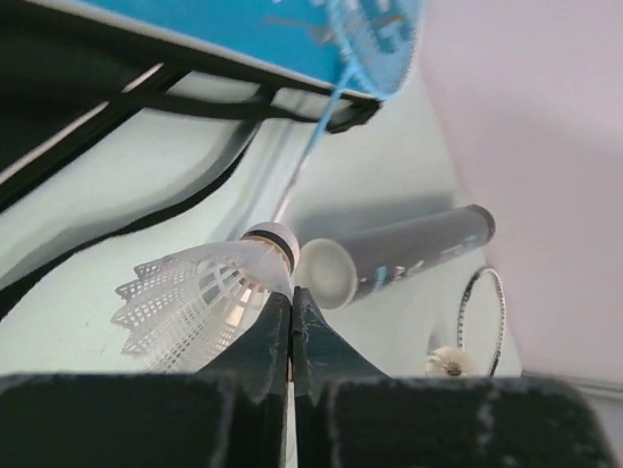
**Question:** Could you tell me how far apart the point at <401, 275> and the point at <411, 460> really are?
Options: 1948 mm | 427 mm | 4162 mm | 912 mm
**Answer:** 427 mm

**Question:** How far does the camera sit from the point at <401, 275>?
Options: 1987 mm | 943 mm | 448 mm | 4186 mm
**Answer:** 448 mm

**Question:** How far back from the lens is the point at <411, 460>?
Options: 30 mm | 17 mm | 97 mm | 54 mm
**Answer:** 30 mm

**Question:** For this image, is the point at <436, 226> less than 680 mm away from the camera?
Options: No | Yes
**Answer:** Yes

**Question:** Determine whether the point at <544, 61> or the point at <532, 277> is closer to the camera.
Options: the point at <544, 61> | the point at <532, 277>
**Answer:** the point at <544, 61>

